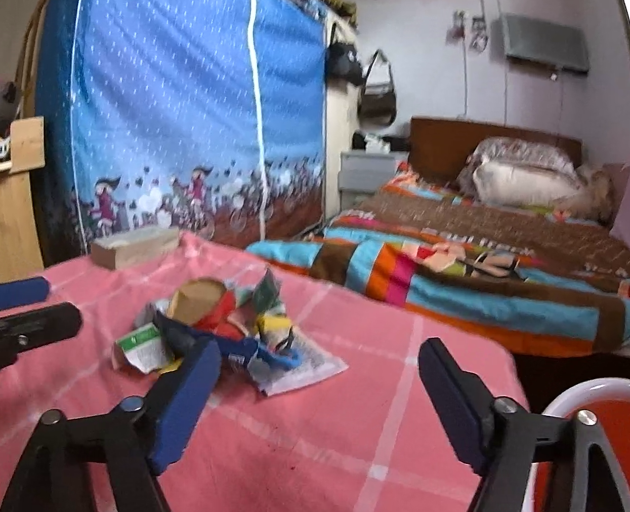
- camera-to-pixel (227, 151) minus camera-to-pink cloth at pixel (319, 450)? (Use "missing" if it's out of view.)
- roughly 0.93 m
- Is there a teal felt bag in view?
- no
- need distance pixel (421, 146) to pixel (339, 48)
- roughly 0.97 m
